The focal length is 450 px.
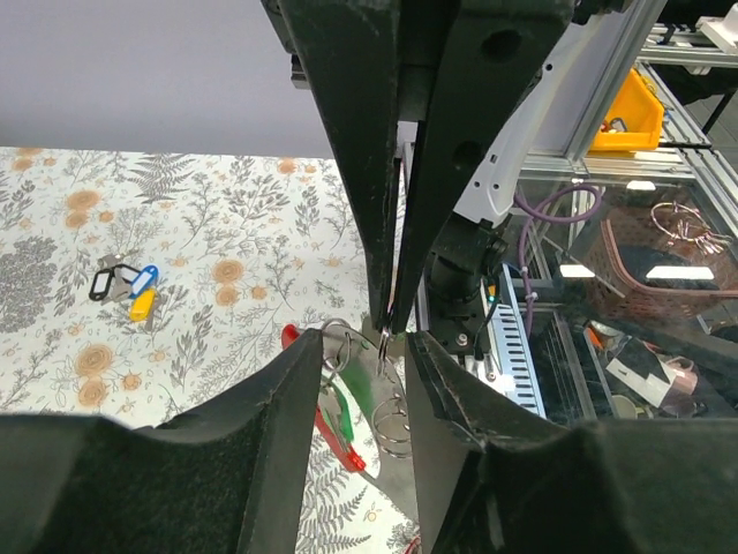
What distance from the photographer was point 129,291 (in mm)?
553

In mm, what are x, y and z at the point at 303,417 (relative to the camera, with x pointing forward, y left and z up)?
(109, 16, -33)

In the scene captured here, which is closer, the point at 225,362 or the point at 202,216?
the point at 225,362

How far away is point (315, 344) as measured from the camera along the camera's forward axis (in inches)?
4.99

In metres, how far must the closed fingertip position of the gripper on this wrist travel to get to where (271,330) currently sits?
0.404

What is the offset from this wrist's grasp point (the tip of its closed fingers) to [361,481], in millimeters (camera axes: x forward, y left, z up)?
(286, 6, -175)

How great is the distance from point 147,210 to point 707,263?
826 millimetres

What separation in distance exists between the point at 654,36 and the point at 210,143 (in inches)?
44.41

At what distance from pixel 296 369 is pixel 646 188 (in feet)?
2.731

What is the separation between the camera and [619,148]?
789 mm

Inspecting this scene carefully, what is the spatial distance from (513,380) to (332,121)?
0.468 metres

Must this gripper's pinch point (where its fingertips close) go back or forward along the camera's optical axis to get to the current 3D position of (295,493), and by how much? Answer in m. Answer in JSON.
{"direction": "back", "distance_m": 0.049}

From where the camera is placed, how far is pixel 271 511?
77 mm

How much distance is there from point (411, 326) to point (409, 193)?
435 millimetres

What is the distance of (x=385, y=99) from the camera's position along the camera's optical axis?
9.7 centimetres

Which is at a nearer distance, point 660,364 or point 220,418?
point 220,418

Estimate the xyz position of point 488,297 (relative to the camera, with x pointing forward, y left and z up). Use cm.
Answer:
(58.7, -15.3, -1.9)

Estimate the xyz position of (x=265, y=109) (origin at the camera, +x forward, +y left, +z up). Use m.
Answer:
(0.719, 0.171, 0.280)

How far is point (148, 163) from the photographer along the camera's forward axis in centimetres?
71.1

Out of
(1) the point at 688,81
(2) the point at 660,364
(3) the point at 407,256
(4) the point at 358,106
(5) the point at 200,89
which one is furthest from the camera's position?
(1) the point at 688,81

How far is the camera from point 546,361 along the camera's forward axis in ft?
1.750

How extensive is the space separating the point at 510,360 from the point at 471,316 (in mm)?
70

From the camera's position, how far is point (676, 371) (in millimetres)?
537

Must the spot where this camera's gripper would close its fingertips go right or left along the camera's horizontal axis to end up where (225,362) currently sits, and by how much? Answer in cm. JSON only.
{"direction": "left", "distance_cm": 16.1}

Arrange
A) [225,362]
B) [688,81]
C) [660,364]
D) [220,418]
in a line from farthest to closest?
[688,81], [660,364], [225,362], [220,418]

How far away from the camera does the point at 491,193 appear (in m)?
0.433

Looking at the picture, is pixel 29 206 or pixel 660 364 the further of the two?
pixel 29 206
